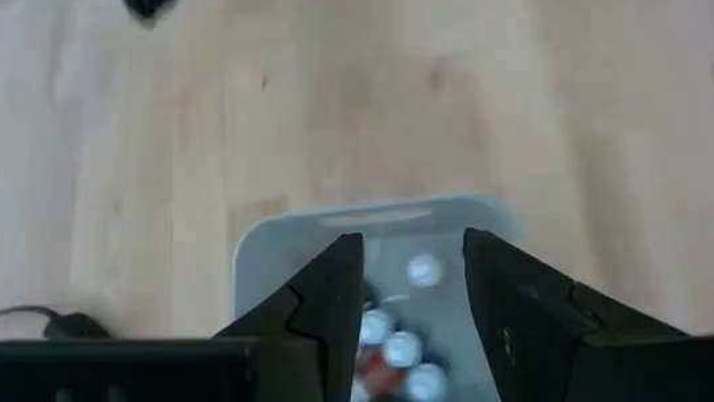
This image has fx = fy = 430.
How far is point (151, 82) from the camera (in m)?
0.37
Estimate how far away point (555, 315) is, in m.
0.06
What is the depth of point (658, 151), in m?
0.25
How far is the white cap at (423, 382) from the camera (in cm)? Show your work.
Actual size ≈ 2.1 cm
Endpoints: (406, 382), (446, 382)
Size in the image = 446 − 406 = 40 px
Depth = focal length × actual size ÷ size in the image = 430 × 2.1 ÷ 40 = 22.6 cm
